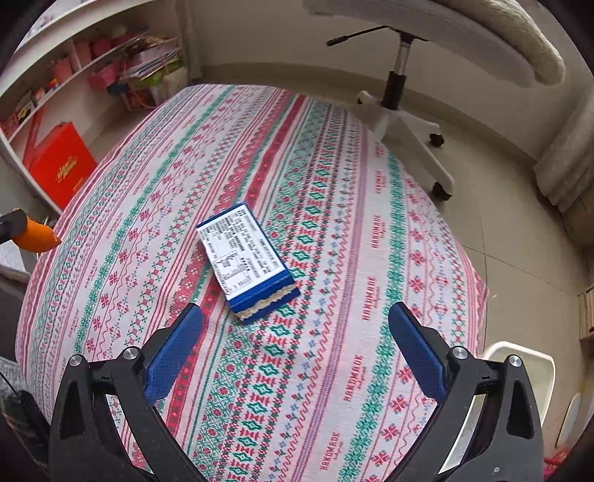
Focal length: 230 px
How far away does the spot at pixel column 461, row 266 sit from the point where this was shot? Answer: 215 mm.
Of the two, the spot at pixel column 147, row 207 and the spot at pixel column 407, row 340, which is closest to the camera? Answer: The spot at pixel column 407, row 340.
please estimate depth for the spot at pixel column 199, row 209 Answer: 240 mm.
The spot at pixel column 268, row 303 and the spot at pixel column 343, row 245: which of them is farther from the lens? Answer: The spot at pixel column 343, row 245.
